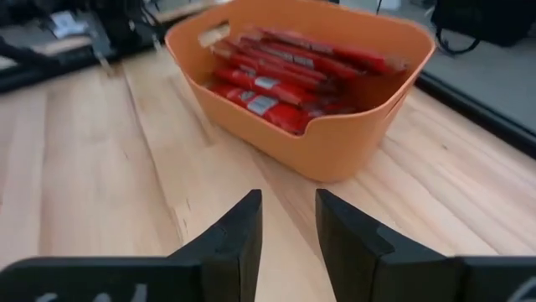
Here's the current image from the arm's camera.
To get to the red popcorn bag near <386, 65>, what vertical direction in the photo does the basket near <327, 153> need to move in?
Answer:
Up.
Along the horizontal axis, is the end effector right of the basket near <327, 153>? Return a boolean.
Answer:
False
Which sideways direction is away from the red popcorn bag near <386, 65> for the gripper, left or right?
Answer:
Left.
